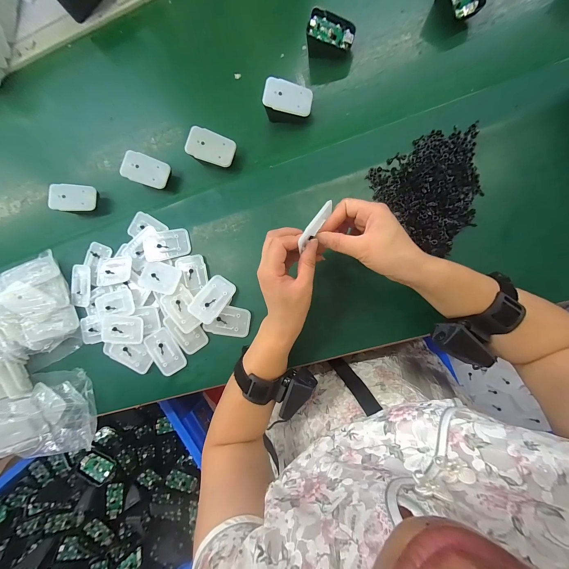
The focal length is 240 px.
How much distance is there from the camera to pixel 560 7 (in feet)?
1.051

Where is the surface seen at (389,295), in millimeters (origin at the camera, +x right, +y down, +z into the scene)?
(142, 15, 325)

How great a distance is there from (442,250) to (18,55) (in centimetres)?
81.9

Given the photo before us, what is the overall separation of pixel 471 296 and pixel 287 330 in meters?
0.194

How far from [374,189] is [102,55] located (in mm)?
611

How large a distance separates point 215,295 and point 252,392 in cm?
14.6

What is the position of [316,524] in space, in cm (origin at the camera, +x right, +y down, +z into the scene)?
(2.3, 17.3, 17.3)

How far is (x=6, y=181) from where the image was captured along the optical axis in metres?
1.006

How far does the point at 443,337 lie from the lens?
260 millimetres

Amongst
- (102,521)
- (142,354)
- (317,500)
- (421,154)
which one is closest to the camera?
(317,500)

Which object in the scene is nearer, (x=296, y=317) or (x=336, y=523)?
(x=336, y=523)

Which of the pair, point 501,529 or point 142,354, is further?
point 142,354

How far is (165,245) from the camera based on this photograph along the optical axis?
0.374m

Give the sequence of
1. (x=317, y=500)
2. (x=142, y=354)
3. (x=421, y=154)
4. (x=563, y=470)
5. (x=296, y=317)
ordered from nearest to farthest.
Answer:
(x=563, y=470) → (x=317, y=500) → (x=296, y=317) → (x=421, y=154) → (x=142, y=354)

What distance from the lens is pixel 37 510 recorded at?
0.473 metres

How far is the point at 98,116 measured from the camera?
558 mm

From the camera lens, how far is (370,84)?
35.1cm

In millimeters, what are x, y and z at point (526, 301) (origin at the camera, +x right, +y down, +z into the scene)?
(271, 19, 269)

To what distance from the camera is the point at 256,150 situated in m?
0.381

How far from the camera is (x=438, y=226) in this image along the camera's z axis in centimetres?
31.8

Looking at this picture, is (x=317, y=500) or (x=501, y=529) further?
(x=317, y=500)

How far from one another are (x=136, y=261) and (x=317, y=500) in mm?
383

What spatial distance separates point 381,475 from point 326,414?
0.499ft
